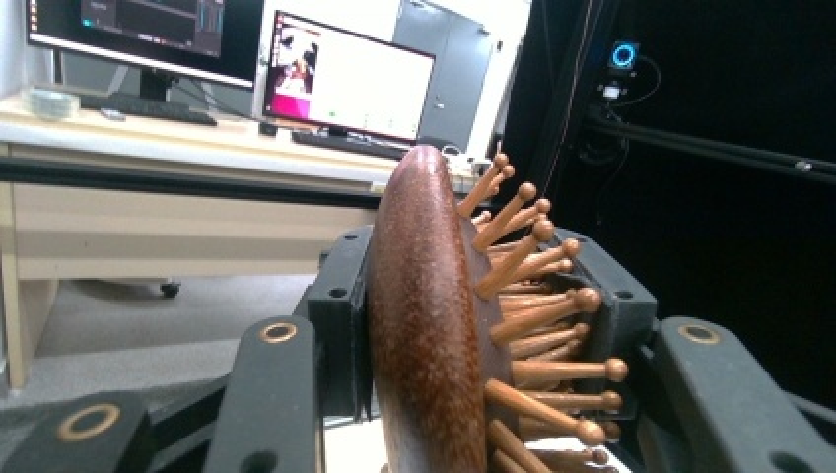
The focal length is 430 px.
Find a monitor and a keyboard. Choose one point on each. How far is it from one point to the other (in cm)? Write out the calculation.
Monitor: pixel (346, 83), depth ≈ 158.7 cm
Keyboard: pixel (166, 111), depth ≈ 132.1 cm
Gap in the image plane ≈ 54.4 cm
Depth gap = 158.7 - 132.1 = 26.6 cm
Straight-line distance = √(gap in the image plane² + depth gap²) = √(54.4² + 26.6²) = 60.6 cm
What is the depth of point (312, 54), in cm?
150.3
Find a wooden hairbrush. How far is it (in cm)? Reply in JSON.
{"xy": [466, 345], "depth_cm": 6.9}
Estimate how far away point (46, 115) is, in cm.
97.2
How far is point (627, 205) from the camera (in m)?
1.32
